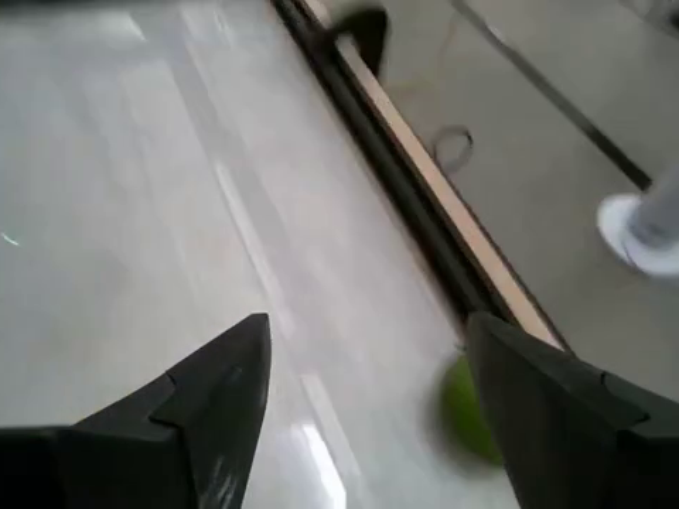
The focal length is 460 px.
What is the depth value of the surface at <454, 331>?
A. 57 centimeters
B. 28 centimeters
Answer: B
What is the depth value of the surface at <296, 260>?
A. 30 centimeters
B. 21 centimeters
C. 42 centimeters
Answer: A
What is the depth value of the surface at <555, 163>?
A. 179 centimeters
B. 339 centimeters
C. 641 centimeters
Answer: A
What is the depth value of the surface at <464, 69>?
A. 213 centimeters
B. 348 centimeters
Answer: A
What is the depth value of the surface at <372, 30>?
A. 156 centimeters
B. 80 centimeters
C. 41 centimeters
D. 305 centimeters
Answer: C
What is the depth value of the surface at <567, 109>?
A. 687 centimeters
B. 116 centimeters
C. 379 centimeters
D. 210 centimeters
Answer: D
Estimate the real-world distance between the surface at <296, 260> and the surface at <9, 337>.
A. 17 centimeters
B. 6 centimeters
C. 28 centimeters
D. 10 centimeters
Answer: A
